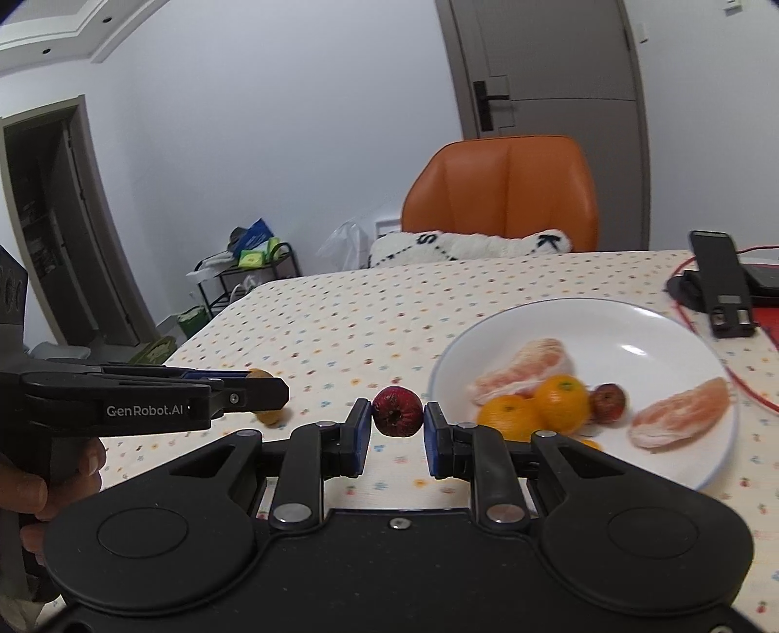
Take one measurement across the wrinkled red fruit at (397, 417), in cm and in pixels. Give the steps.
Actual size: about 1.9 cm
Edge pixels: (397, 386), (397, 437)
Size in the image = 437 - 386 = 51 px
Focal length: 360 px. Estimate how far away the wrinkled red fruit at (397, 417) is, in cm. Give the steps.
Depth = focal length * actual size / size in the image = 360 * 1.9 / 51 = 13.4 cm
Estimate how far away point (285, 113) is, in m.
1.570
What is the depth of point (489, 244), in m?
0.721
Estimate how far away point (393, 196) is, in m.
1.698
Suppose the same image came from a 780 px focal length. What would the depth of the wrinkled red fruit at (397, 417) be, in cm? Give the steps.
Depth = focal length * actual size / size in the image = 780 * 1.9 / 51 = 29.1 cm
